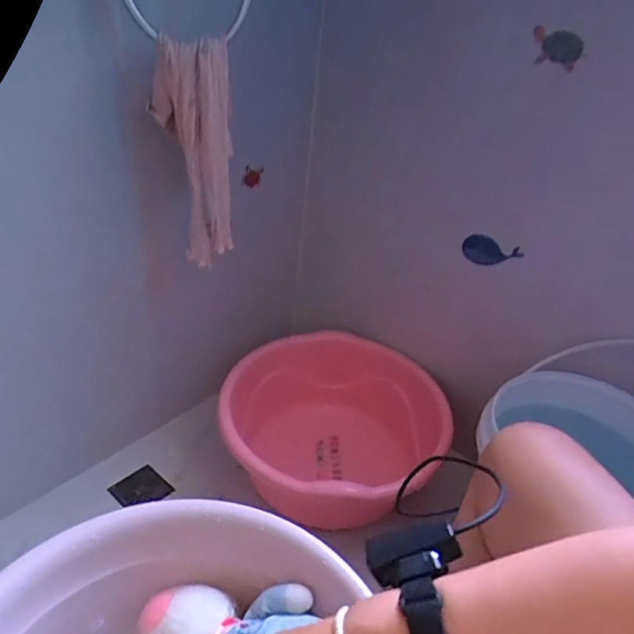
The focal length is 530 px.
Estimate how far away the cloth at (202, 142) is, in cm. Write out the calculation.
Edges: (191, 42), (200, 267)
Real span ≈ 36.2 cm
Apparent span = sqrt((200 - 191)^2 + (267 - 42)^2) = 225 px
Distance = focal length * real span / apparent span = 530 * 36.2 / 225 = 85.3 cm
